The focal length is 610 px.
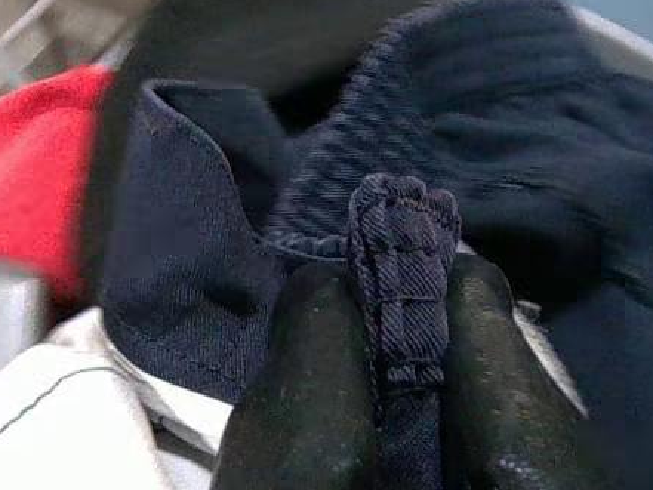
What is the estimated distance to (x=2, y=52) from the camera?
77.7cm

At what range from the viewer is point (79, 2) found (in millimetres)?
1012

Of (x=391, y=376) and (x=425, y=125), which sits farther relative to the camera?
(x=425, y=125)

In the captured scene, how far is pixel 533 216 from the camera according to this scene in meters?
0.133

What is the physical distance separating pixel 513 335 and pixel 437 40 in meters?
0.115

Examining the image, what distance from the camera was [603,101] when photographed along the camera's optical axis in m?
0.205

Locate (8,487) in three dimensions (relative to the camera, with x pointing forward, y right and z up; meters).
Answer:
(0.101, -0.053, -0.041)

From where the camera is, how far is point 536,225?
0.132 m

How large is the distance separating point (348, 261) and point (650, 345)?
0.086 m

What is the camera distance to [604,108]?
0.661 ft

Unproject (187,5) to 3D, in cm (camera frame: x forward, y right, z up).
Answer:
(19.9, -4.5, 7.8)

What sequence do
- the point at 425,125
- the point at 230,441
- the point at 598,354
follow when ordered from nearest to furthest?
the point at 230,441, the point at 598,354, the point at 425,125

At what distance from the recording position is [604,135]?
18.4 cm

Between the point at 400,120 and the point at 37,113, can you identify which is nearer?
the point at 400,120

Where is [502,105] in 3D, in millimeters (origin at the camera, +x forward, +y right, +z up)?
(177, 52, 41)

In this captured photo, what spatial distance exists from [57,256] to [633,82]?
205 mm

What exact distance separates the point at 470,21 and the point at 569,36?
0.163 ft

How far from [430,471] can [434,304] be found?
0.020m

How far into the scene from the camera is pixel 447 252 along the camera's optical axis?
0.083 m

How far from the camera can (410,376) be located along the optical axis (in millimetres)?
70

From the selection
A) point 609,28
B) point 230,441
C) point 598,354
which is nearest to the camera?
point 230,441

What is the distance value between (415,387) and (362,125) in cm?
7.8
